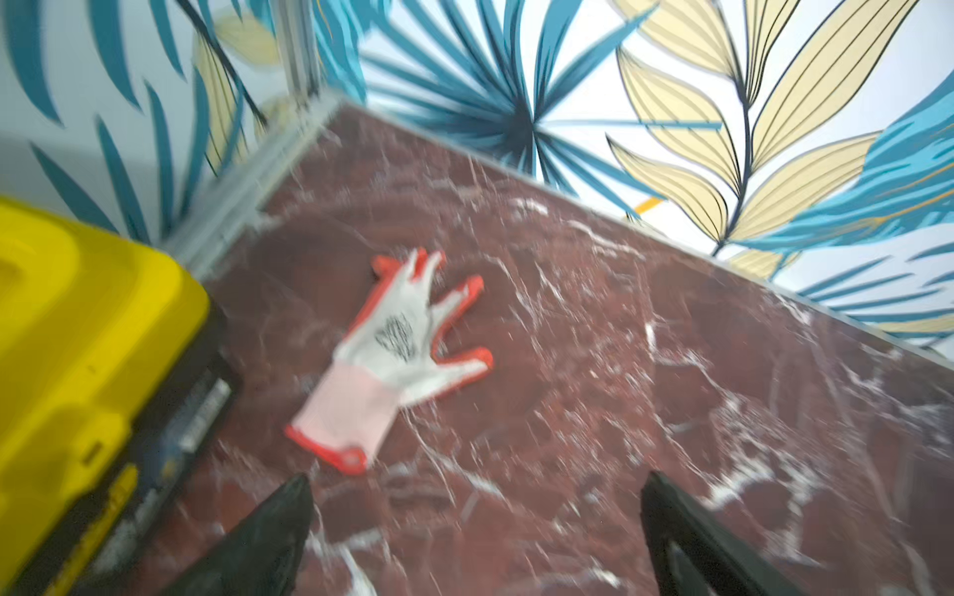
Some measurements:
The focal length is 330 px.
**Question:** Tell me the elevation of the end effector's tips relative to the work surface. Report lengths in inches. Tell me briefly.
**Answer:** The drop is 8.2 inches.

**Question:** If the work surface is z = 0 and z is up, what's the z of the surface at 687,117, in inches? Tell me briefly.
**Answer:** It's 5.6 inches up.

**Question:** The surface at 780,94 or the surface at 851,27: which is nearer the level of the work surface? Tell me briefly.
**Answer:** It's the surface at 780,94.

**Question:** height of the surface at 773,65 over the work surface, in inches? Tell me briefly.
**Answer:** Its height is 8.4 inches.

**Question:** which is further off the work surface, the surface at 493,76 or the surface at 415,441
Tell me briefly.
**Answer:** It's the surface at 493,76.

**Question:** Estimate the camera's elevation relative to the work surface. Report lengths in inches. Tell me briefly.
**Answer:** It's 12.3 inches up.

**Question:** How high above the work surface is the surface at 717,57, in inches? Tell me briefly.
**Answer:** It's 7.8 inches up.

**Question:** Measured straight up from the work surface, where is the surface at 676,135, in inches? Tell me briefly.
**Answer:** It's 4.7 inches up.

